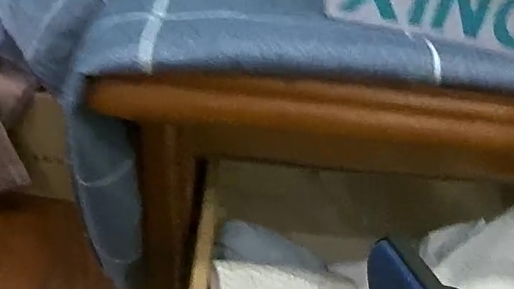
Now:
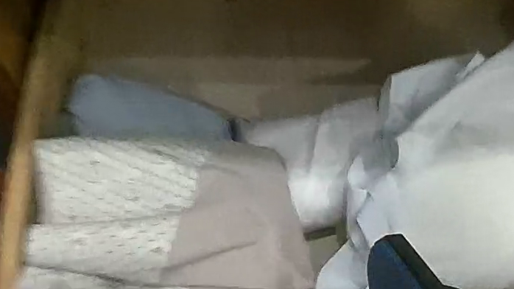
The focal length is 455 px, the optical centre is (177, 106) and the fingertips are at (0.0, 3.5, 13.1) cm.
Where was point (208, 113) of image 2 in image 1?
[309, 253]
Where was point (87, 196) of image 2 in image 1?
out of view
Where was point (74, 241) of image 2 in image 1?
out of view
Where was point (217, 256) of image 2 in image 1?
out of view
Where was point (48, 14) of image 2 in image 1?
[210, 180]
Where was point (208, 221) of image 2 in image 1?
out of view
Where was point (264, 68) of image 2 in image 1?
[340, 226]
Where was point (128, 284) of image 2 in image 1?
out of view
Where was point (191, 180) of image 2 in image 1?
out of view
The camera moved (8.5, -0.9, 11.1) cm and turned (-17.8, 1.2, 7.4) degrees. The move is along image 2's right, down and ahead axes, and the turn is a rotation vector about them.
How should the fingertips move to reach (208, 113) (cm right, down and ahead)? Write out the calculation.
Same point in image 1: (309, 253)
Lens distortion: too large to triangulate
Depth ≈ 22.2 cm
Right of the camera = (x − centre x) × depth ÷ focal length = (208 − 177) × 22.2 ÷ 455 = 1.5 cm
Down from the camera = (y − centre y) × depth ÷ focal length = (113 − 106) × 22.2 ÷ 455 = 0.3 cm
From the fingertips = (right, down, depth) − fingertips = (1.5, 0.3, 22.2) − (0.0, 3.5, 13.1) = (1.5, -3.2, 9.1) cm
Would closing now pinch that exact spot? no
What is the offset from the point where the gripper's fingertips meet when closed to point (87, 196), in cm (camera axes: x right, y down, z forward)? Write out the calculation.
Same point in image 1: out of view, so can't triangulate
Depth ≈ 17.3 cm
Right of the camera = (x − centre x) × depth ÷ focal length = (87 − 177) × 17.3 ÷ 455 = -3.4 cm
Down from the camera = (y − centre y) × depth ÷ focal length = (196 − 106) × 17.3 ÷ 455 = 3.4 cm
From the fingertips = (right, down, depth) − fingertips = (-3.4, 3.4, 17.3) − (0.0, 3.5, 13.1) = (-3.4, -0.1, 4.2) cm
Would closing now pinch that exact spot? no
